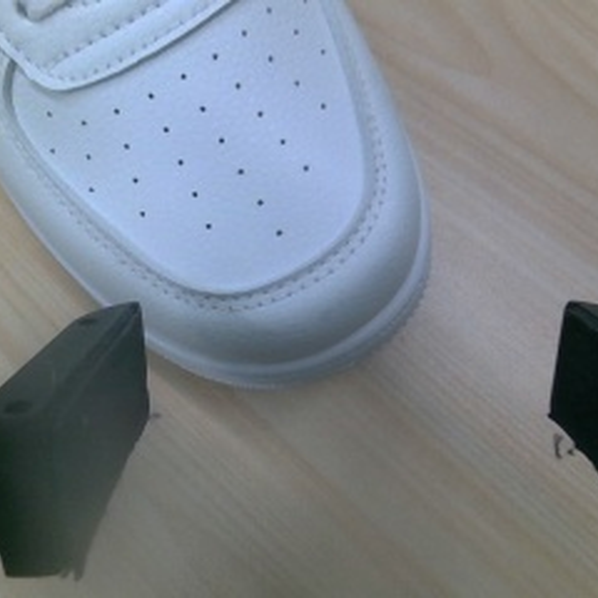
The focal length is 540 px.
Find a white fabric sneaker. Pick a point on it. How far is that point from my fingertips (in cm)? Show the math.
Where the fingertips would meet: pixel (343, 330), depth ≈ 11.2 cm
White fabric sneaker: pixel (185, 128), depth ≈ 11.0 cm
Forward = object depth − fingertip depth = 11.0 − 11.2 = -0.2 cm
Right of the fingertips ≈ -3.2 cm
Down from the fingertips ≈ -4.1 cm
Distance = √(forward² + right² + down²) = √((-0.2)² + (-3.2)² + (-4.1)²) = 5.2 cm
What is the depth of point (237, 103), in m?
0.11
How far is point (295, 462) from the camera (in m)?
0.16
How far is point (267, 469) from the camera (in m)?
0.16
